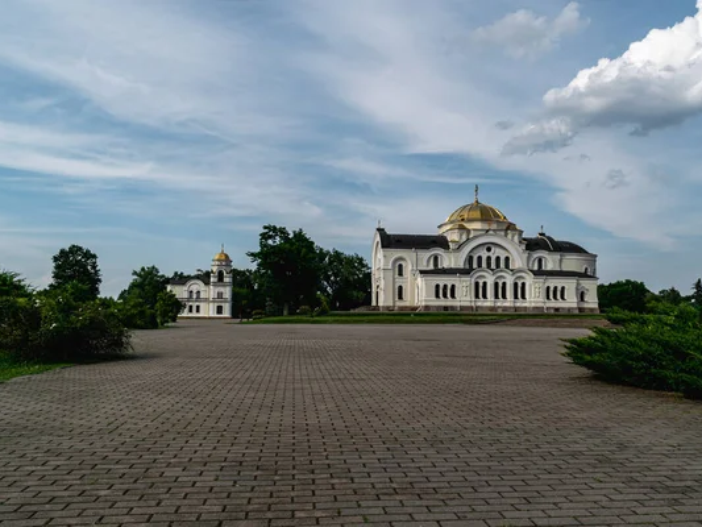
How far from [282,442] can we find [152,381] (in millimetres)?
6060

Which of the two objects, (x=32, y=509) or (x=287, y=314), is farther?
(x=287, y=314)

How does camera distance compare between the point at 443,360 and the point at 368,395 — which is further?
the point at 443,360

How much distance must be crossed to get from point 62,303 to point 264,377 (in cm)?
733

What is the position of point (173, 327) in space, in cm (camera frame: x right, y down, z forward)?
(-1271, 458, 4452)

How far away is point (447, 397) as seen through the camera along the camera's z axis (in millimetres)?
9970

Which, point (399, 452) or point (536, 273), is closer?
point (399, 452)

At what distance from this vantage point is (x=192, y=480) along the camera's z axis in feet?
17.3

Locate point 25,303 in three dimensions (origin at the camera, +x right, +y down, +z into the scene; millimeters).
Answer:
(-8672, 1075, 16680)

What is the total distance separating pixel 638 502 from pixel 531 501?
82 centimetres

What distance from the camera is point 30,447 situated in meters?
6.40

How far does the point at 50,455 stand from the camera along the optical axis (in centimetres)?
608

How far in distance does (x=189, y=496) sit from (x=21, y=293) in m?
22.1

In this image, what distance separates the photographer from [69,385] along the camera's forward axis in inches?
447

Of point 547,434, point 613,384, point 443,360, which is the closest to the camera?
point 547,434

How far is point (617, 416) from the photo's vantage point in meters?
8.33

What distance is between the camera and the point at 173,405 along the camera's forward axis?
910 cm

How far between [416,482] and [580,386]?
715 cm

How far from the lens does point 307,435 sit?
23.2 ft

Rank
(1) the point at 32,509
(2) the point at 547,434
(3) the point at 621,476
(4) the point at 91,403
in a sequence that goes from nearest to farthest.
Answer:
(1) the point at 32,509 → (3) the point at 621,476 → (2) the point at 547,434 → (4) the point at 91,403

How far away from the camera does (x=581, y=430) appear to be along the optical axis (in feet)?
24.3

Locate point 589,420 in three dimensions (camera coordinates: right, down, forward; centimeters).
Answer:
(311, 205, 801)

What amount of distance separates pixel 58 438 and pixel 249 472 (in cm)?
266
